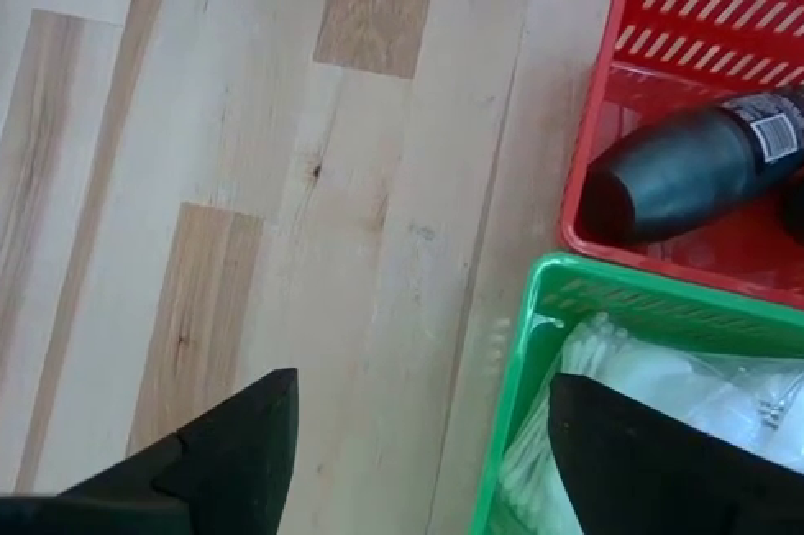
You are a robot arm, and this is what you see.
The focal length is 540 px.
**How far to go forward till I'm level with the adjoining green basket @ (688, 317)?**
7.8 cm

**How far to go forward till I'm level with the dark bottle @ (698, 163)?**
9.8 cm

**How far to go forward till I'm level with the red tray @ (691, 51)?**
14.5 cm

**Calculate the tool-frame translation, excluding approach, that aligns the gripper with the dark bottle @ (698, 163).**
10.6 cm right, then 3.4 cm up

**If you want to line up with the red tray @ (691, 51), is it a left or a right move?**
right

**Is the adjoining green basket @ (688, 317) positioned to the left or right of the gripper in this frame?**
right

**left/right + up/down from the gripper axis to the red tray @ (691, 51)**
12.1 cm right, then 7.4 cm up

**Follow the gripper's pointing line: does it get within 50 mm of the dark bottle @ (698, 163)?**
nope

